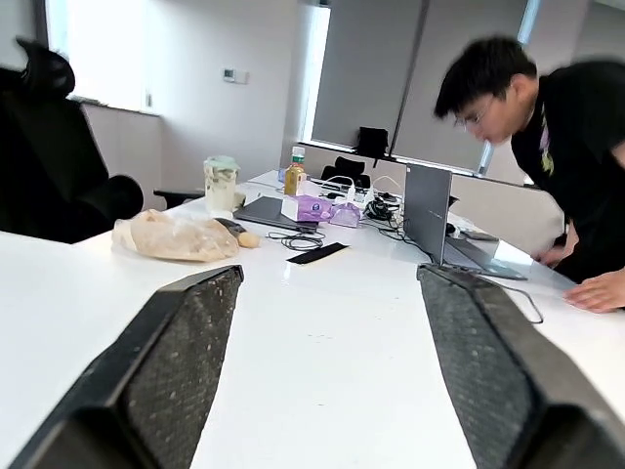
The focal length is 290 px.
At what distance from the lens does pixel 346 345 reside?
380 mm

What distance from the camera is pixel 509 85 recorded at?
2.669ft

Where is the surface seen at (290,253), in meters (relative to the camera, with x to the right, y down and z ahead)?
(-0.072, 0.000, 0.648)

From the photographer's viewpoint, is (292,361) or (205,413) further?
(292,361)

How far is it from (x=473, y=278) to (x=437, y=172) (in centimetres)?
76.7

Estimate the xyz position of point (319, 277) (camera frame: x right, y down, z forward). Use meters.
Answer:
(-0.006, 0.046, 0.555)

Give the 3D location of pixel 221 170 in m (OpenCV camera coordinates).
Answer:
(-0.261, -0.213, 0.757)

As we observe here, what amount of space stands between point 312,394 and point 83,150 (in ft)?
4.056

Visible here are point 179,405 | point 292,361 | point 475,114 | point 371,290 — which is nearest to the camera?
point 179,405

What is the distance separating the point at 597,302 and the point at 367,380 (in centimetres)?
67.4

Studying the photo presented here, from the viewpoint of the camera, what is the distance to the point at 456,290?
0.074m

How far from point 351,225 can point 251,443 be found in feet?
2.576

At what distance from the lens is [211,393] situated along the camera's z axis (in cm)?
7.7

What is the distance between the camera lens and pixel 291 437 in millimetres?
249

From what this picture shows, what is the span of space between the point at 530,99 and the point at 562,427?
1.064 meters

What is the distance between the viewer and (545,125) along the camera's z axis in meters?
0.819

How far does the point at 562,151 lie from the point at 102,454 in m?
1.051

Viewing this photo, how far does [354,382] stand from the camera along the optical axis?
323 mm

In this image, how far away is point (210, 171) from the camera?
760 millimetres

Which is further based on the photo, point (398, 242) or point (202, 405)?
point (398, 242)

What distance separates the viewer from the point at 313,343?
0.370 m

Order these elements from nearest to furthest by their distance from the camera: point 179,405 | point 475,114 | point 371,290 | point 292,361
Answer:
point 179,405 < point 292,361 < point 371,290 < point 475,114

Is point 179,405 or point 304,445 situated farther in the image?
point 304,445
